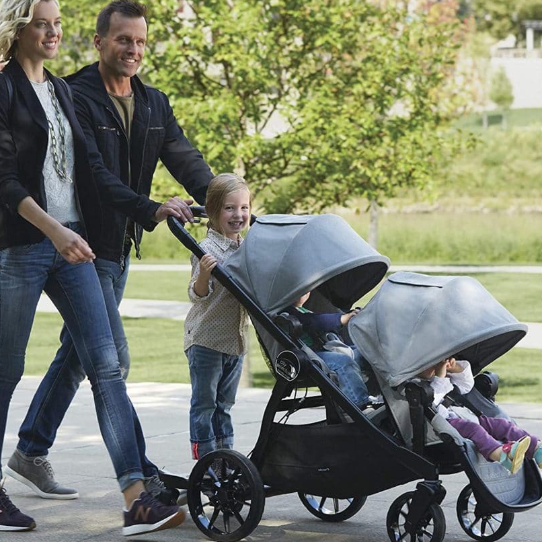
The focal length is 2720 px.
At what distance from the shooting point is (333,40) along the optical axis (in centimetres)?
2332

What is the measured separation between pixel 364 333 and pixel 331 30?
42.9 feet

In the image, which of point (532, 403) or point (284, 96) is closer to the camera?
point (532, 403)

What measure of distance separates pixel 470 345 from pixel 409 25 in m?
17.7

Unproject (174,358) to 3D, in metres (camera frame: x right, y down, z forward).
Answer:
(-0.96, 0.86, 26.92)

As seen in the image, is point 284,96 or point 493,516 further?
point 284,96

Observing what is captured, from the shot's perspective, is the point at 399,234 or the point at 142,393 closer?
the point at 142,393

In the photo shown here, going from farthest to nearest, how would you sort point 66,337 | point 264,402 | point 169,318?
point 169,318, point 264,402, point 66,337

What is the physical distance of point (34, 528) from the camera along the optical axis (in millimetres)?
11189

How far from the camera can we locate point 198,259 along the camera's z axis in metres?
11.4

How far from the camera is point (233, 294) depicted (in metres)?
10.9

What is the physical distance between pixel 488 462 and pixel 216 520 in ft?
5.10

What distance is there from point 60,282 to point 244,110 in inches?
528

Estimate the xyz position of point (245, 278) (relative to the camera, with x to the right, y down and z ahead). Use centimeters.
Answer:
(-10, 3, 1091)

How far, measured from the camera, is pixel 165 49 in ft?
79.4

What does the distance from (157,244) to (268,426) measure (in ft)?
160

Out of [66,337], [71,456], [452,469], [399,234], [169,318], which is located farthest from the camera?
[399,234]

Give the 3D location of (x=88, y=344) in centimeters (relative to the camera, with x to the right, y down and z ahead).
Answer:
(-73, 30, 1091)

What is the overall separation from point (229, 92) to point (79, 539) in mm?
13197

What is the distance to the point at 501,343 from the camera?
10.9 meters

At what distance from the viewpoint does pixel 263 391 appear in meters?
19.5

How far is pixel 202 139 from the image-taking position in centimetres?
2281

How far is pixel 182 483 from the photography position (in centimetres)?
1131
